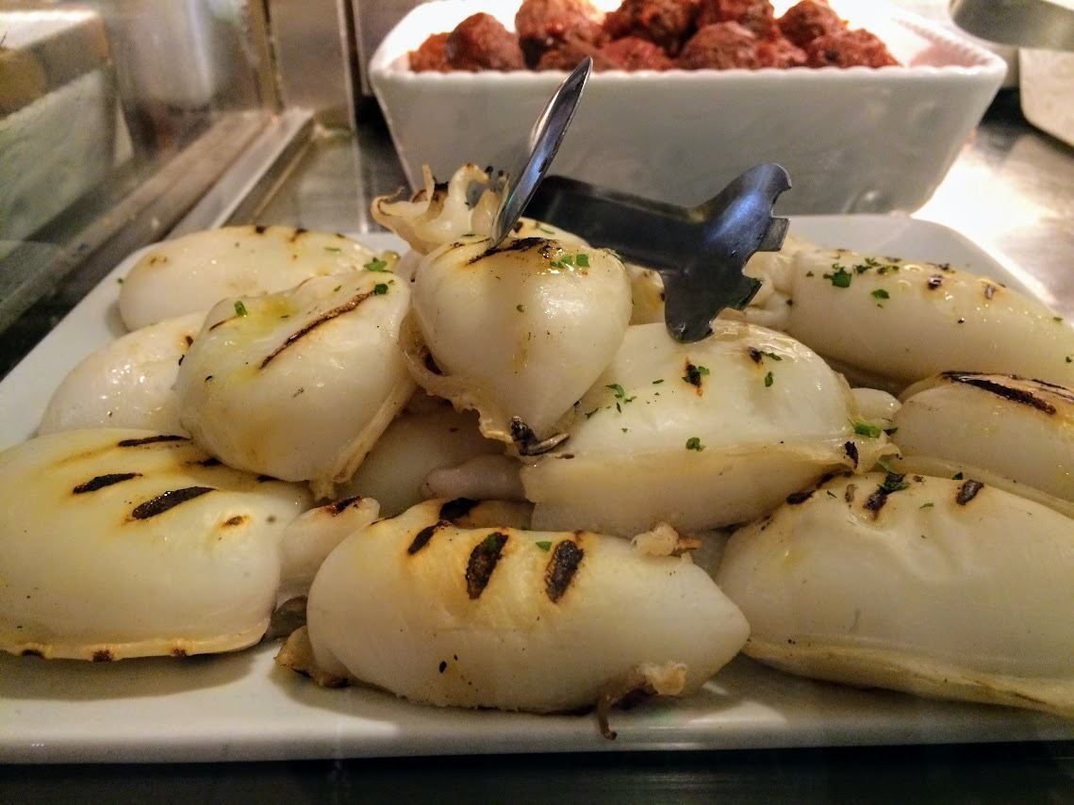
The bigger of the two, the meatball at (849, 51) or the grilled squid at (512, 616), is the grilled squid.
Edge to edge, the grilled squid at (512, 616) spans 4 centimeters.
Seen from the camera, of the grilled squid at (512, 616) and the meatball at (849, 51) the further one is the meatball.
